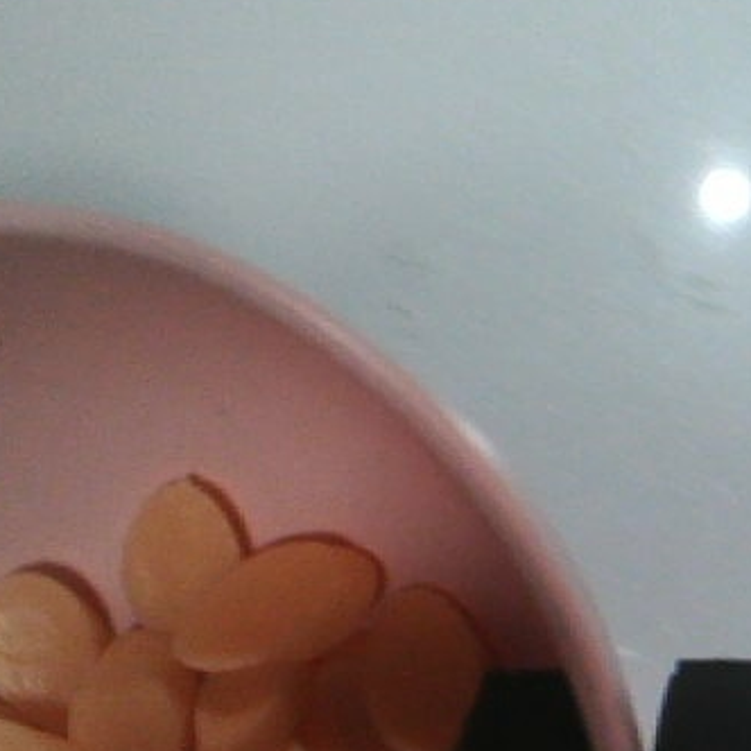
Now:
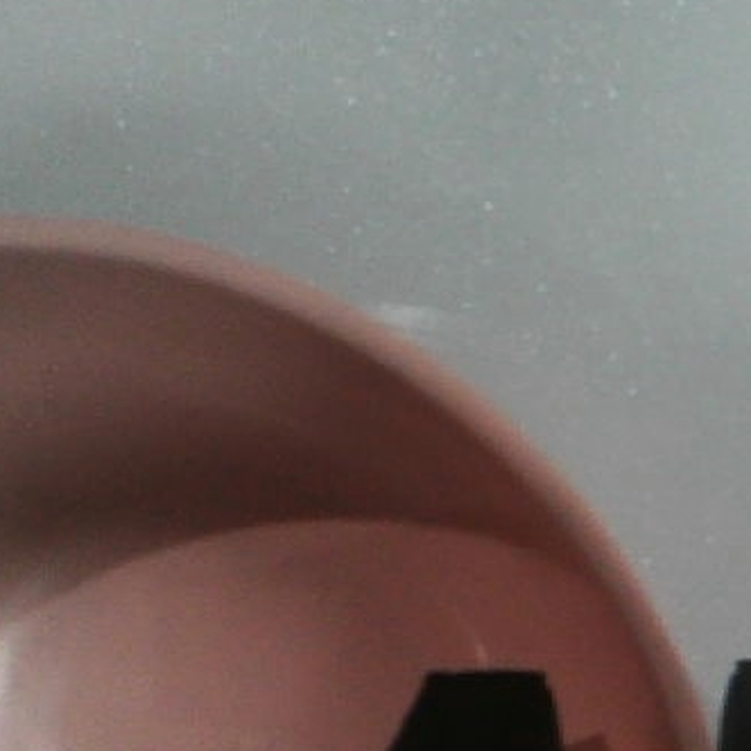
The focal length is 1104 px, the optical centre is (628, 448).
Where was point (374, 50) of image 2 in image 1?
out of view
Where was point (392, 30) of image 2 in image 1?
out of view
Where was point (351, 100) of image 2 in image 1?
out of view
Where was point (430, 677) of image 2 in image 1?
on the gripper
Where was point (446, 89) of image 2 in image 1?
out of view
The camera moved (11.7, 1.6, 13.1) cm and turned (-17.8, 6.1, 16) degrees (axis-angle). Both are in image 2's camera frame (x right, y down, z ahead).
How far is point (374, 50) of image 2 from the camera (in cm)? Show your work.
Same point in image 1: out of view, so can't triangulate
Estimated depth ≈ 16.2 cm
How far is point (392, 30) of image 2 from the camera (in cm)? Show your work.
Same point in image 1: out of view, so can't triangulate
Estimated depth ≈ 16.1 cm
